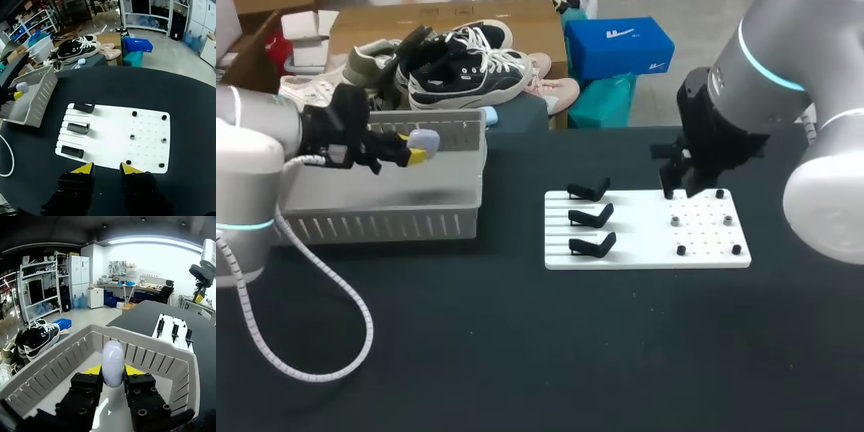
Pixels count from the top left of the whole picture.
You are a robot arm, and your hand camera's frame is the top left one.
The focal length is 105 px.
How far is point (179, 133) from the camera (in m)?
0.234
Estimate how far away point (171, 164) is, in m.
0.212
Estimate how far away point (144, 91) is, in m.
0.293
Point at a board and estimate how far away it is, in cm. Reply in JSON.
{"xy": [114, 136], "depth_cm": 25.5}
